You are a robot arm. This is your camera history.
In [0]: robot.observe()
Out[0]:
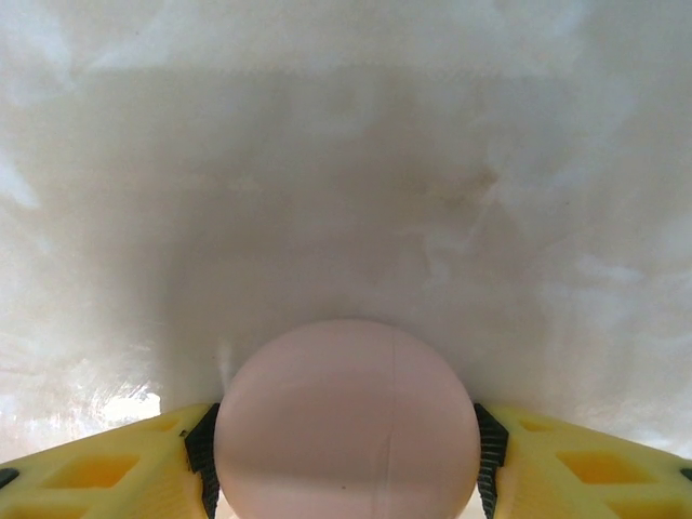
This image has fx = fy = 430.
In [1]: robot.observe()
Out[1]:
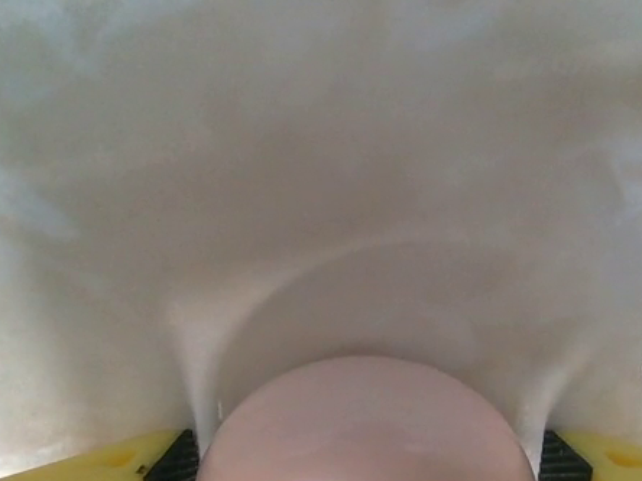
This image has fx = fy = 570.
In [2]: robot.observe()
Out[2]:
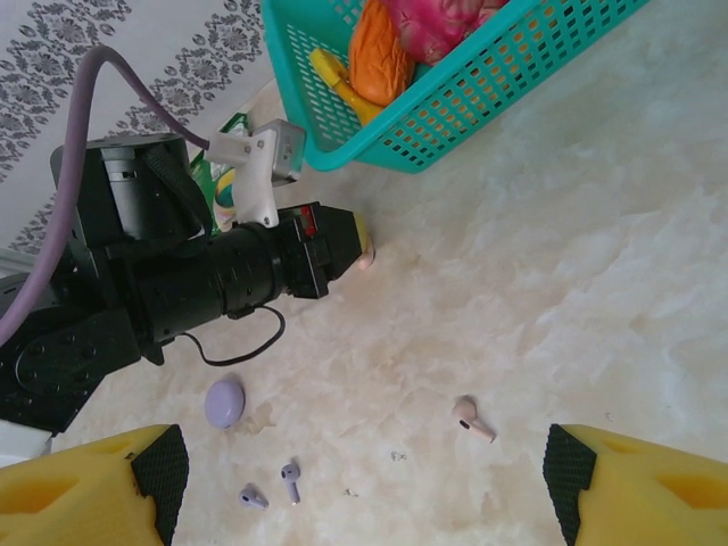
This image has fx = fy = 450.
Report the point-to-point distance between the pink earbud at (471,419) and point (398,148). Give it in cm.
20.0 cm
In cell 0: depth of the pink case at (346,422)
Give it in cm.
7.6 cm
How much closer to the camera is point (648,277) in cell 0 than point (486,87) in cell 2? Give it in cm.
22.4 cm
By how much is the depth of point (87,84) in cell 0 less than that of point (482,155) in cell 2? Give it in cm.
28.5 cm
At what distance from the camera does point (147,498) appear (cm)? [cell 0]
6.1 cm
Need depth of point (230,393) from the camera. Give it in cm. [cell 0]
8.1 cm
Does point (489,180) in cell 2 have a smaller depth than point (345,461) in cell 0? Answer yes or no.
no
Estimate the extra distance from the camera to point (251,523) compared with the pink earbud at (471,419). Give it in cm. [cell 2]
10.7 cm
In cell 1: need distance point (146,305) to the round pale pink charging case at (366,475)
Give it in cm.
4.0 cm
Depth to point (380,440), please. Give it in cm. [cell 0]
7.6 cm
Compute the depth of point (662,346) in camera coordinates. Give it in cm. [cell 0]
8.7 cm
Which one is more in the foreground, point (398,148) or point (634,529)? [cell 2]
point (634,529)
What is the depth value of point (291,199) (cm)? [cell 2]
49.8 cm
